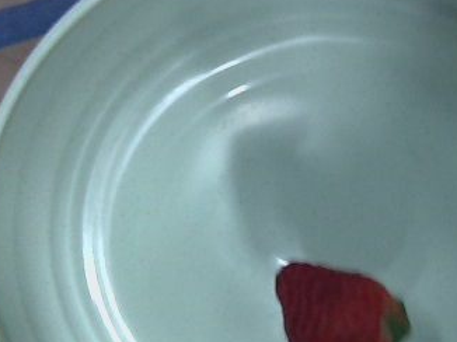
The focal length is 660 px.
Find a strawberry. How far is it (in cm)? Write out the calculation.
Pixel: (344, 323)
Edges: (283, 315), (403, 338)
Size in pixels = √((403 - 283)² + (338 - 315)²) = 122 px
Real size ≈ 3.5 cm
Distance from the camera = focal length · real size / size in pixels = 660 · 3.5 / 122 = 18.9 cm
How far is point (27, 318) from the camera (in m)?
0.195
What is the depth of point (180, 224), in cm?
19.5
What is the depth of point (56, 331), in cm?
20.0
